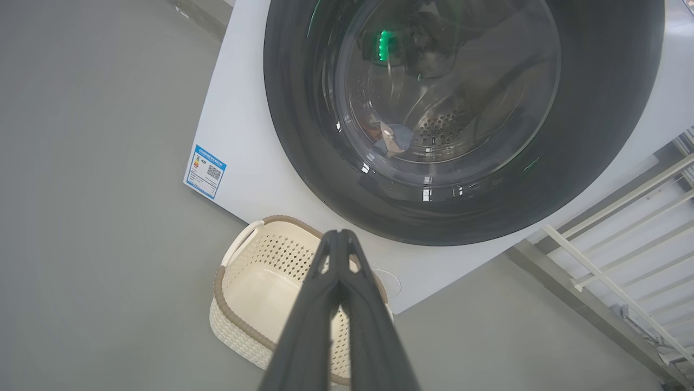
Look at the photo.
[request] From where the camera stands, is the spot at pixel x=590, y=56 or the spot at pixel x=161, y=196 closer?
[reply] The spot at pixel x=590, y=56.
[request] From where this photo was taken, how far away is the spot at pixel x=58, y=265?
[reply] 0.377 meters.
[request] Figure out whether the spot at pixel x=393, y=264 or the spot at pixel x=147, y=269 is nearer the camera.
[reply] The spot at pixel x=147, y=269.
[request] The spot at pixel x=219, y=134 is how far from the camera?
[reply] 0.484 meters.
[request] How much distance separates the camera from the spot at pixel x=256, y=314?
[reply] 0.512 meters.
[request] The spot at pixel x=393, y=264 is how far from the spot at pixel x=590, y=56?
[reply] 0.454 meters.
